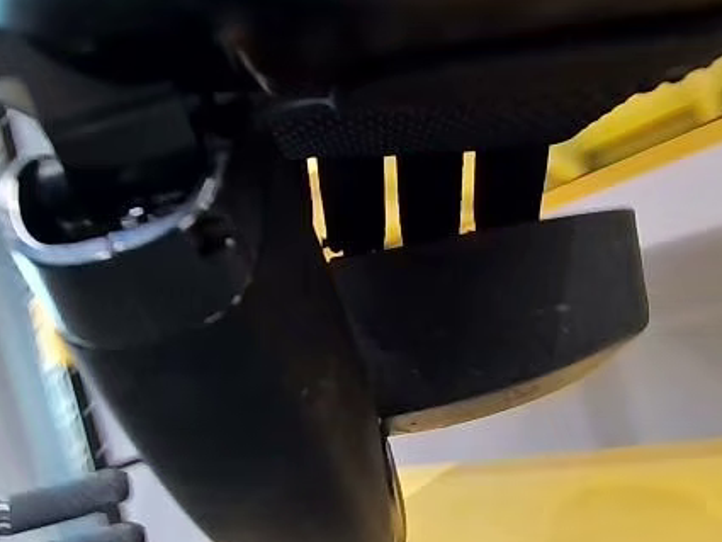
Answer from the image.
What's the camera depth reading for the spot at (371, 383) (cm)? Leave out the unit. 9
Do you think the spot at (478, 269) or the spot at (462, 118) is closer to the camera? spot at (462, 118)
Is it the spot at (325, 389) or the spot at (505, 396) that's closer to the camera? spot at (325, 389)
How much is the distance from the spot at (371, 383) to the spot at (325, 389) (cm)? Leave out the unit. 2
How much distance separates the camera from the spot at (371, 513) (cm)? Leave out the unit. 9
